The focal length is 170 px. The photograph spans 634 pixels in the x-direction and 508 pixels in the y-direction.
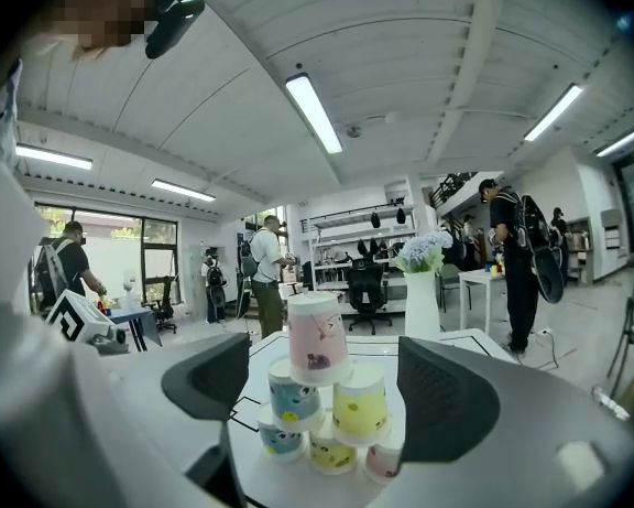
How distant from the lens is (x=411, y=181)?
2.866 metres

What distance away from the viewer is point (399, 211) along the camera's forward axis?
2.490m

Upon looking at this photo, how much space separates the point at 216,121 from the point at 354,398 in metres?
2.585

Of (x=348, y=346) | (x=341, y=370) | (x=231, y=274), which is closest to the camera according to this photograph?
(x=341, y=370)

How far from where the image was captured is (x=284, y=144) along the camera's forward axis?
7.304ft

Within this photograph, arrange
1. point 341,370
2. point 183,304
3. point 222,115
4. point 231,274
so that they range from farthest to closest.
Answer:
point 231,274 > point 183,304 > point 222,115 > point 341,370

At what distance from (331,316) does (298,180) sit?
3648mm

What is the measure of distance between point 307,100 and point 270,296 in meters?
1.958

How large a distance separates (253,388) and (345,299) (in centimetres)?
208.6

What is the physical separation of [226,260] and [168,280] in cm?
212.2

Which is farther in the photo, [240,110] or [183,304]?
[183,304]

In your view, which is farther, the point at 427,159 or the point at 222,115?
the point at 427,159

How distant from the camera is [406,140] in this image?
7.307 ft

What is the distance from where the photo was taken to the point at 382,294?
222.0 cm

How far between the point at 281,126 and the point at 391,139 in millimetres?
1706

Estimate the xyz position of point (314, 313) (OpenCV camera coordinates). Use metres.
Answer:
(-0.003, 0.055, 0.149)

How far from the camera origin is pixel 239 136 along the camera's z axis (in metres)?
1.892

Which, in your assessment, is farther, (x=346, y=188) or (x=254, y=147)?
(x=346, y=188)

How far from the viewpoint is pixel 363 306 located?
2.193m

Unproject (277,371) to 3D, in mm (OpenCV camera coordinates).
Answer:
(-46, 137, 168)

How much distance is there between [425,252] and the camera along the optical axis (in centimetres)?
32.7

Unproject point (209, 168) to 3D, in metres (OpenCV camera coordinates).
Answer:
(-1.873, -1.491, 2.444)

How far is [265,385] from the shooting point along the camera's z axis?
342 mm
